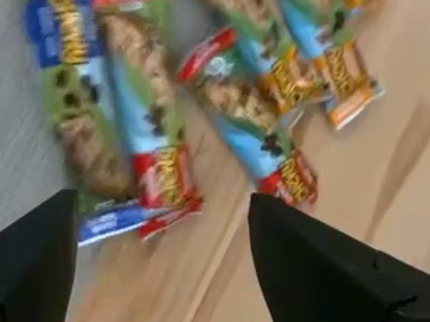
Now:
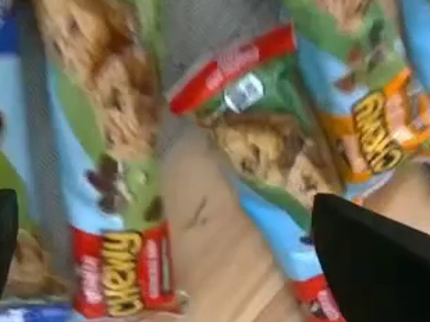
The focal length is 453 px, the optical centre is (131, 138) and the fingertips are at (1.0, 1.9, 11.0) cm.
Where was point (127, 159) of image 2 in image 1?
[165, 105]
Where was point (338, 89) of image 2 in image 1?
[262, 59]
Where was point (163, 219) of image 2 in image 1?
[185, 142]
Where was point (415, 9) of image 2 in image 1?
[291, 13]
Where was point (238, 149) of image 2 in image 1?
[217, 97]
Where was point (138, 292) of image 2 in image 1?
[180, 186]
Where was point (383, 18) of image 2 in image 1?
[277, 20]
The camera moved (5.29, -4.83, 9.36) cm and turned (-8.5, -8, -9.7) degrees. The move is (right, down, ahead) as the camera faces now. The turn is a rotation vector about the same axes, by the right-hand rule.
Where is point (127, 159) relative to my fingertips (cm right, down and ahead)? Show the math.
Match in image 1: (165, 105)
Lens distortion: small
With the camera's turn undone = (165, 105) rotated by (8.5, 8, 9.7) degrees = (242, 47)
Disparity in x = 242 − 127 = 115 px
Pixels from centre = 242 − 131 = 111 px
Depth = (focal length × move right − pixels from centre × move ahead) ÷ disparity = (453 × 5.29 − 111 × 9.36) ÷ 115 = (2396.37 − 1038.96) ÷ 115 = 1357.41 ÷ 115 = 11.8 cm
Right of the camera = (x − centre x) × depth ÷ focal length = (127 − 131) × 11.8 ÷ 453 = -0.1 cm
Down from the camera = (y − centre y) × depth ÷ focal length = (159 − 138) × 11.8 ÷ 453 = 0.5 cm
From the fingertips = (right, down, depth) − fingertips = (-0.1, 0.5, 11.8) − (1.0, 1.9, 11.0) = (-1.1, -1.4, 0.8) cm
Would closing now pinch that exact spot? maybe
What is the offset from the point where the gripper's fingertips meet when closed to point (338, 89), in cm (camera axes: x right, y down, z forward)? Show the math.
Match in image 1: (262, 59)
Lens distortion: small
With the camera's turn undone = (262, 59) rotated by (8.5, 8, 9.7) degrees = (359, 13)
Disparity in y = 13 − 89 = -76 px
Pixels from centre = 13 − 138 = -125 px
Depth = (focal length × move down − pixels from centre × move ahead) ÷ disparity = (453 × (-4.83) − (-125) × 9.36) ÷ (-76) = (-2187.99 − (-1170)) ÷ (-76) = -1017.99 ÷ (-76) = 13.4 cm
Right of the camera = (x − centre x) × depth ÷ focal length = (338 − 131) × 13.4 ÷ 453 = 6.1 cm
Down from the camera = (y − centre y) × depth ÷ focal length = (89 − 138) × 13.4 ÷ 453 = -1.4 cm
From the fingertips = (right, down, depth) − fingertips = (6.1, -1.4, 13.4) − (1.0, 1.9, 11.0) = (5.1, -3.3, 2.4) cm
Would closing now pinch that exact spot? no
